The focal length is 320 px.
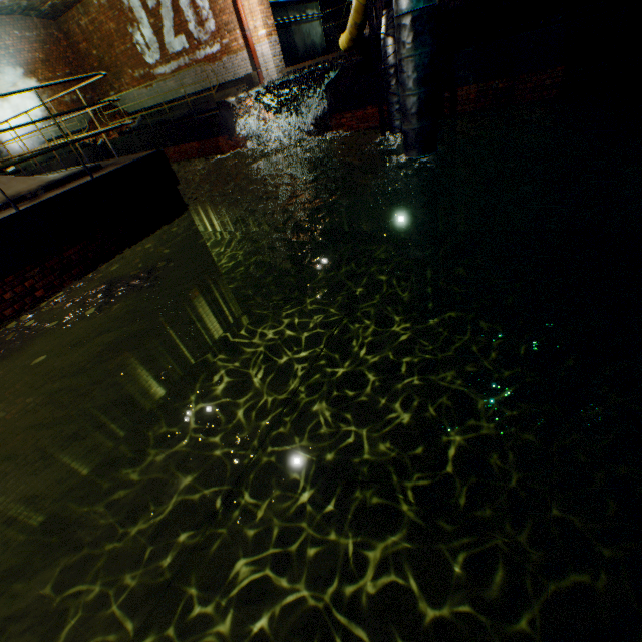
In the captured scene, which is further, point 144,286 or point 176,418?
point 176,418

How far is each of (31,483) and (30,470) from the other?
222 millimetres

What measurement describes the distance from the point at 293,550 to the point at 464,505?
2885mm

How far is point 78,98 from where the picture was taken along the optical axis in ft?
49.4

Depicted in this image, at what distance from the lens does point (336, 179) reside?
10.2 metres

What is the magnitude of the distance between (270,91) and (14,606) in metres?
14.3

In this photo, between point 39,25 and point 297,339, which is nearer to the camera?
point 297,339

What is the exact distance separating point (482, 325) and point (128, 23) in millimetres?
16938

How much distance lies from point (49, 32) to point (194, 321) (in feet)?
53.8

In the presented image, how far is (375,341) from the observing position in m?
8.46

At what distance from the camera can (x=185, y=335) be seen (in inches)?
297

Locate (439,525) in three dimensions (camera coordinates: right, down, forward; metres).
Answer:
(1.83, 3.14, 4.95)

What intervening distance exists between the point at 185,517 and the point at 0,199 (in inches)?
251

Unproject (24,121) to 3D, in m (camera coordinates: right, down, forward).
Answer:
(-12.55, -8.43, 13.59)

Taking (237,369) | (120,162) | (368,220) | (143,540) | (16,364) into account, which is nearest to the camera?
(16,364)

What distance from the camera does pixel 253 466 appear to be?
21.1 ft

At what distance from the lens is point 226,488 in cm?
613

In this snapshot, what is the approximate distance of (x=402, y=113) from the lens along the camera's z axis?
5598mm

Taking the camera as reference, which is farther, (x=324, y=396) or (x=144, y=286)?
(x=324, y=396)

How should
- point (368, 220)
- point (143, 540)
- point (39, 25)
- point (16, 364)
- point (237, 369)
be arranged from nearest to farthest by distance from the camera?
1. point (16, 364)
2. point (143, 540)
3. point (237, 369)
4. point (368, 220)
5. point (39, 25)

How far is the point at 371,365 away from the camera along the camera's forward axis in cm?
790

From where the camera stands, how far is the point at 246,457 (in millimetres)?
6508

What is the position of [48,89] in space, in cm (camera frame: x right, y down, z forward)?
(-1196, -1016, 1410)
